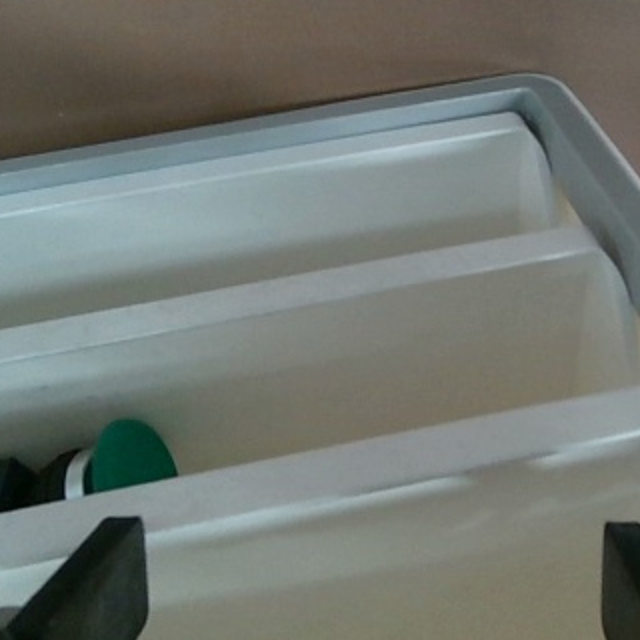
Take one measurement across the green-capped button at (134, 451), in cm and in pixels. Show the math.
Actual size ≈ 2.1 cm
Edge pixels: (88, 460), (165, 445)
Size in the image = √((165 − 88)² + (460 − 445)²) = 78 px
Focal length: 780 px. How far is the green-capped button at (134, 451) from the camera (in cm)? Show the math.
Depth = focal length × actual size / size in the image = 780 × 2.1 / 78 = 21.0 cm
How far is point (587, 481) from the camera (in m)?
0.16
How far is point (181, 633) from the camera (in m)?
0.17
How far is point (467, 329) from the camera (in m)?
0.22
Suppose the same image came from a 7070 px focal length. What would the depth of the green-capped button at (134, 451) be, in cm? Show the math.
Depth = focal length × actual size / size in the image = 7070 × 2.1 / 78 = 190.3 cm
